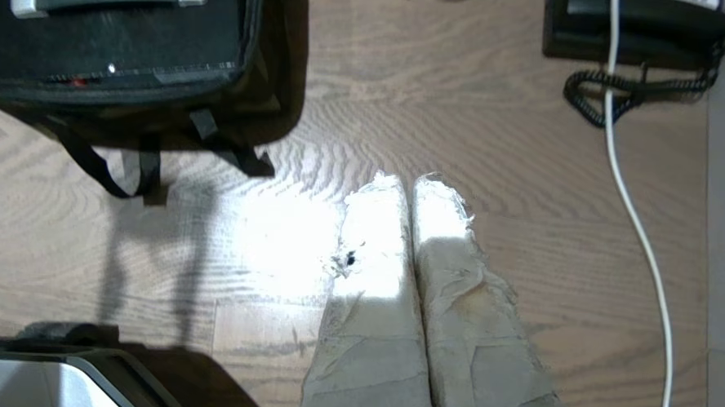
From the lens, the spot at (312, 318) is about 65.4 cm away.
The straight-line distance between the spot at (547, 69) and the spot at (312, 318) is 44.1 cm.
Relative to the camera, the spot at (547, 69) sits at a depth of 69.4 cm.
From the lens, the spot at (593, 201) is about 67.3 cm away.
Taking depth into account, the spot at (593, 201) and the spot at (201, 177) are 50.2 cm apart.
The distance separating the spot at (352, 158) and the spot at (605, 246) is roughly 34.1 cm.
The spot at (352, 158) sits 68.0 cm from the camera.
